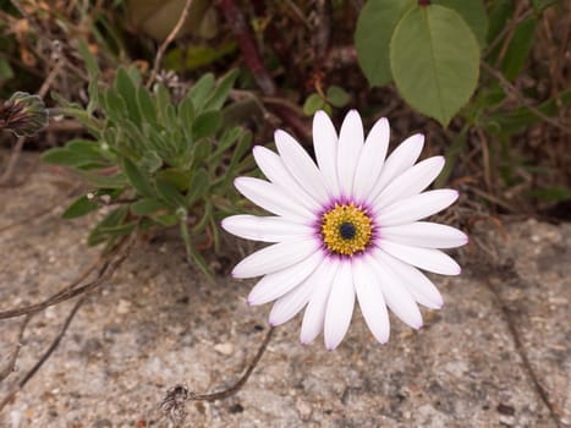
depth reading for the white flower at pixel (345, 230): 283 mm
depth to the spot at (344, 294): 275 mm
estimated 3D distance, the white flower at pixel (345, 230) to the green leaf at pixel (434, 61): 54 mm
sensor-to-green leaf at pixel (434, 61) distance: 303 mm
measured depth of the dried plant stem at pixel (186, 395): 274 mm
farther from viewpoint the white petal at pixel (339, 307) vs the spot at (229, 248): the spot at (229, 248)
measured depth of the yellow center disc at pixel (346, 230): 283 mm
